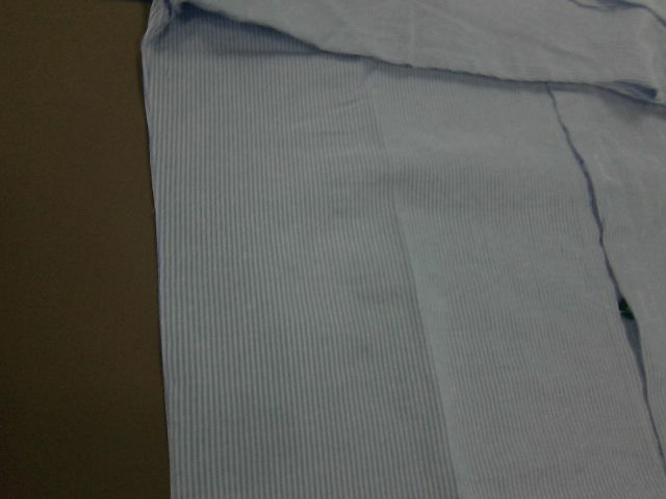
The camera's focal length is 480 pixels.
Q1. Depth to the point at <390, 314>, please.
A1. about 10.0 inches

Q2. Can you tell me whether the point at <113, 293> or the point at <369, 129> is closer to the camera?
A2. the point at <113, 293>

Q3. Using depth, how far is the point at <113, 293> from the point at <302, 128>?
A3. about 5.2 inches

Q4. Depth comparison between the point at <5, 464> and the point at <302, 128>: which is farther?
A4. the point at <302, 128>

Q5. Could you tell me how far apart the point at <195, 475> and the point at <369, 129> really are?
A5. about 8.0 inches

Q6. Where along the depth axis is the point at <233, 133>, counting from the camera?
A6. about 10.5 inches

